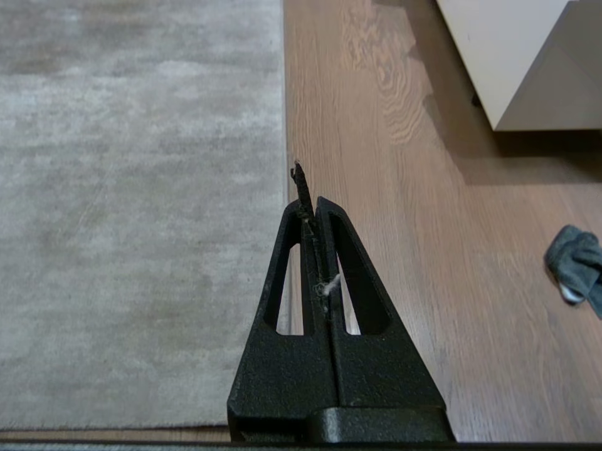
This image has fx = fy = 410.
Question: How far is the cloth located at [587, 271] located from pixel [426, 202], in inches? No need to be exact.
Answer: About 13 in apart.

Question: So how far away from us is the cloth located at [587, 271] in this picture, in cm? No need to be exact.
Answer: It's 83 cm away.

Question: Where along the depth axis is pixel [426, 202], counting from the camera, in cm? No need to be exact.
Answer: I'd say 96 cm.

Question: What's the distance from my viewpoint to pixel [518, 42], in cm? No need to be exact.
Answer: That's 84 cm.

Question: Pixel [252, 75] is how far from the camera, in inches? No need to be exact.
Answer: That's 47 in.

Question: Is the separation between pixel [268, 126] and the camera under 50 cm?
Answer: no

